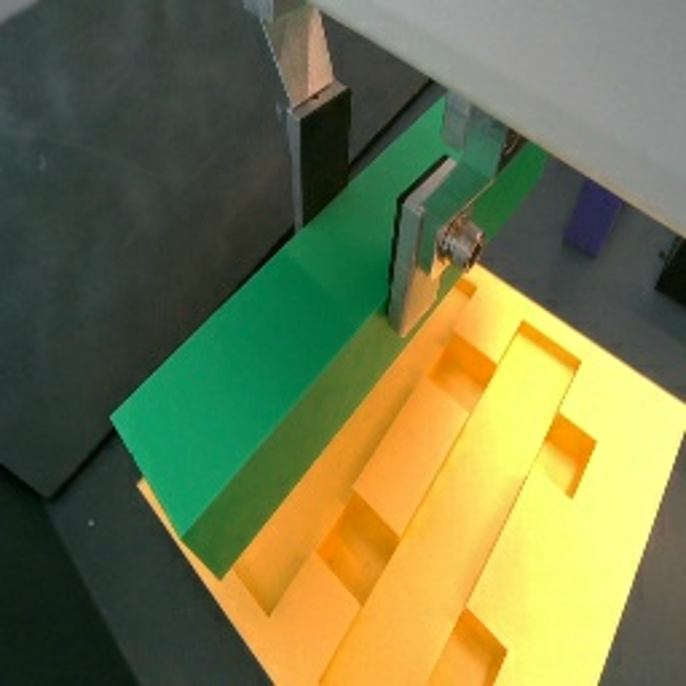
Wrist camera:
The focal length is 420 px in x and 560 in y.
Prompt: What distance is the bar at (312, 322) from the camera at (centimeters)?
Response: That's 12.7cm.

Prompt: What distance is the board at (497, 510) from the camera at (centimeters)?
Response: That's 23.3cm.

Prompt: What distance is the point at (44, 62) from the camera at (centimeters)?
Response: That's 29.1cm.

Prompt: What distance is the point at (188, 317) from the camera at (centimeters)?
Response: That's 34.4cm.

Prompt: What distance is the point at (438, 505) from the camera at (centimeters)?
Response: That's 23.7cm.

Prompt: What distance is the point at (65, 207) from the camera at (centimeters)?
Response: That's 29.8cm.

